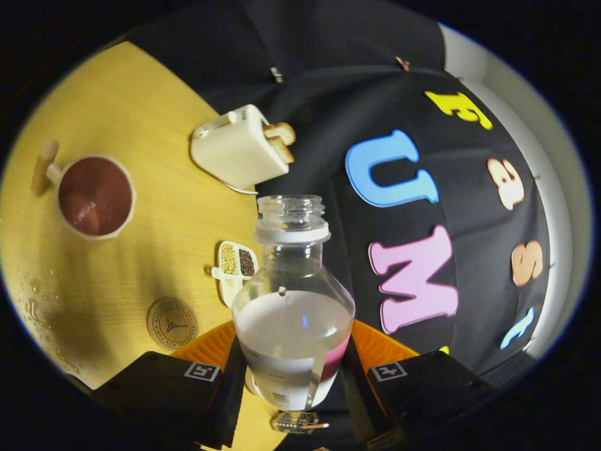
Between the cream toaster @ (235, 147) and the yellow wooden table @ (154, 207), the one closer to the camera is the yellow wooden table.
Point (429, 109) lies at a distance from the round coaster @ (172, 322) of about one hundred sixteen centimetres.
Looking at the small compartmented dish @ (236, 269) and the bottle @ (293, 300), what sits nearer the lens is the bottle.
From where the picture was taken, the round coaster @ (172, 322) is about twenty-two centimetres away.
Point (349, 151) lies at roughly sixty-eight centimetres from the camera.
